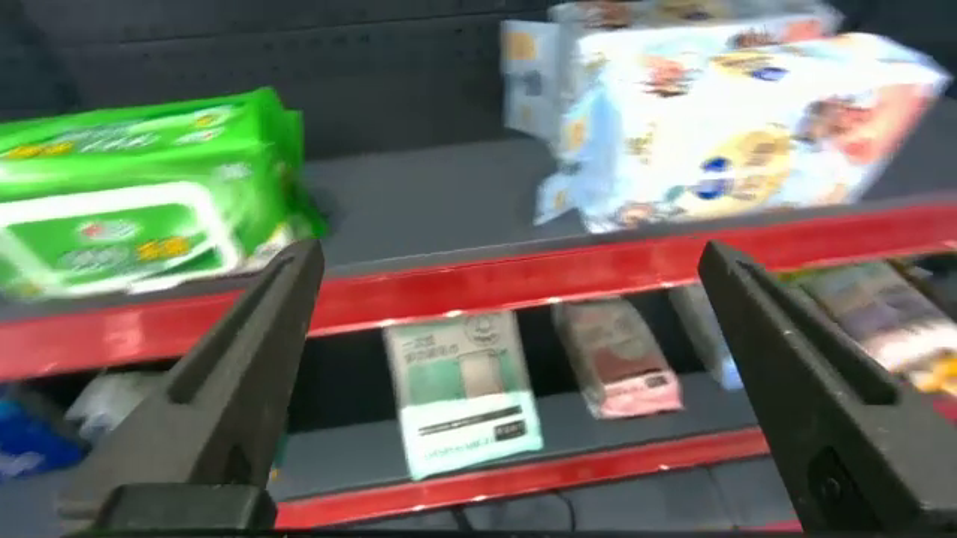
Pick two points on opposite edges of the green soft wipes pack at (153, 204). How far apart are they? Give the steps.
Actual size ≈ 10.8 cm
Edges: (141, 107), (165, 288)
Apparent size = √((165 − 141)² + (288 − 107)²) = 183 px
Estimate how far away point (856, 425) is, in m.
0.075
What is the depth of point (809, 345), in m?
0.093
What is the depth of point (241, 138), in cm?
26.5
